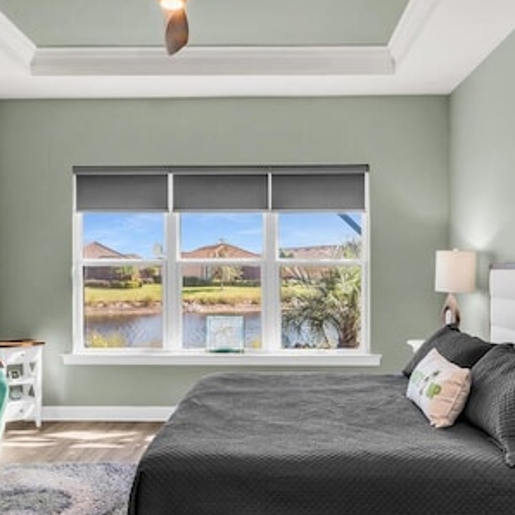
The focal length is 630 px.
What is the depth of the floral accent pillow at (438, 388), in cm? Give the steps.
Opposite edges: (466, 368), (431, 425)
Actual size ≈ 28.9 cm
Size in pixels = √((466 − 431)² + (425 − 368)²) = 67 px
Depth = focal length × actual size / size in pixels = 630 × 28.9 / 67 = 271.7 cm
